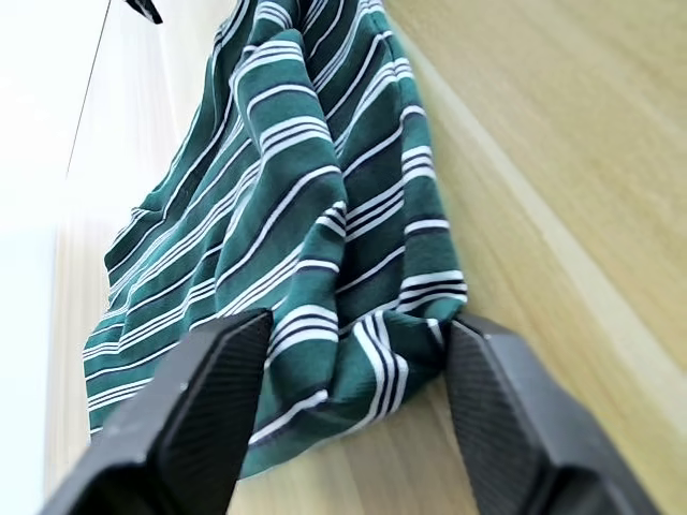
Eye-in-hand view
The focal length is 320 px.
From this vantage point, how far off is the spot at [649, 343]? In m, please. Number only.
0.069

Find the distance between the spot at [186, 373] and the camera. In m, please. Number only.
0.062

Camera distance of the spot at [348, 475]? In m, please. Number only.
0.107

